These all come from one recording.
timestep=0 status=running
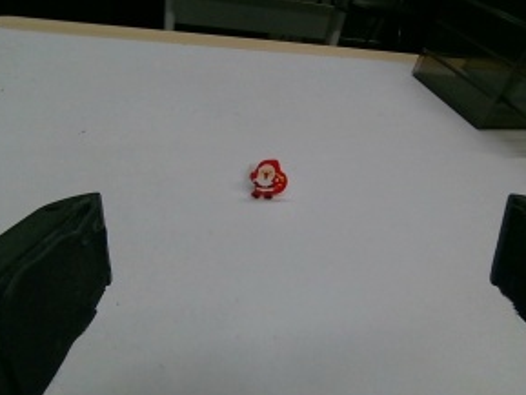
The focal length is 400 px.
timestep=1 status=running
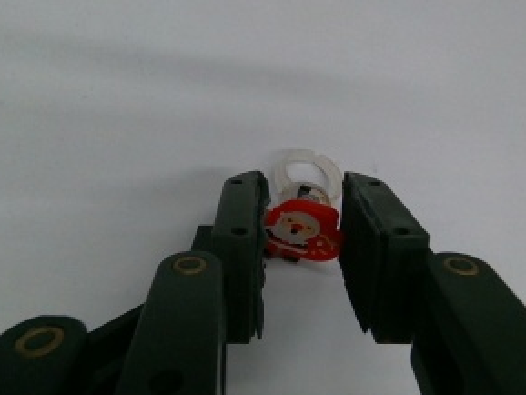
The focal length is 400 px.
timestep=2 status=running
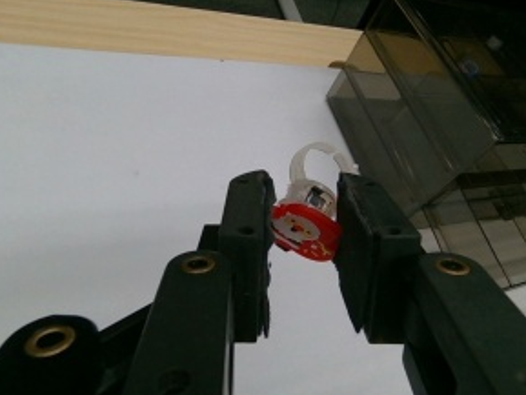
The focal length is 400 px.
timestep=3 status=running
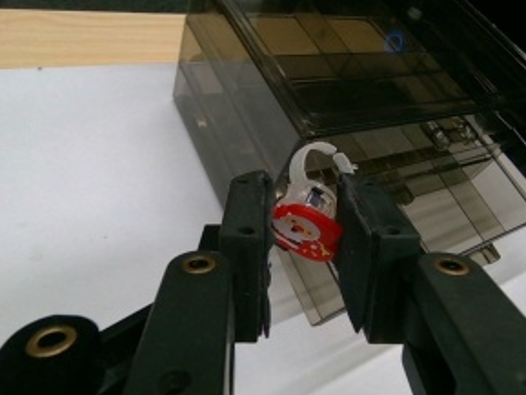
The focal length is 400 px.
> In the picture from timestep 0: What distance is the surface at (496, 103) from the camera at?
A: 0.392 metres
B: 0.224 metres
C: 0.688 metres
A
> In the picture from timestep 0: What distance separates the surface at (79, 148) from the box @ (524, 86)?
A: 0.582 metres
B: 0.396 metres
B
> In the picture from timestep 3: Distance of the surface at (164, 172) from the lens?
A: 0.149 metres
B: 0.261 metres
B
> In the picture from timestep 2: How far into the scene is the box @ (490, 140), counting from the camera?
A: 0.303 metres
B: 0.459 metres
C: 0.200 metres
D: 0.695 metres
C
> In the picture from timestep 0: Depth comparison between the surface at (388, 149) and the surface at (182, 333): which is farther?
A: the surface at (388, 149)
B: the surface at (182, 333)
A
